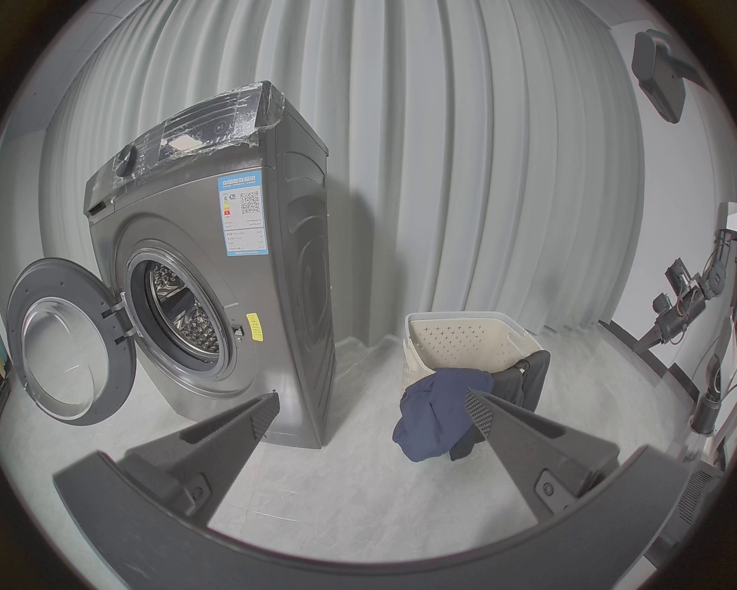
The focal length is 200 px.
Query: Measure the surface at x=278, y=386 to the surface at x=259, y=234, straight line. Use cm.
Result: 30.6 cm
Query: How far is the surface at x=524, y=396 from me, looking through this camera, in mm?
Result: 416 mm
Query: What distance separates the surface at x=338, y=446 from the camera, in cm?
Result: 54.1 cm
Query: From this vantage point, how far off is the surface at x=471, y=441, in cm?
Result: 43.8 cm
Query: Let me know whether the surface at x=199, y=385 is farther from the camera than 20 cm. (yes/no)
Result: yes
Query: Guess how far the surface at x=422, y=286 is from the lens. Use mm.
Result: 871 mm
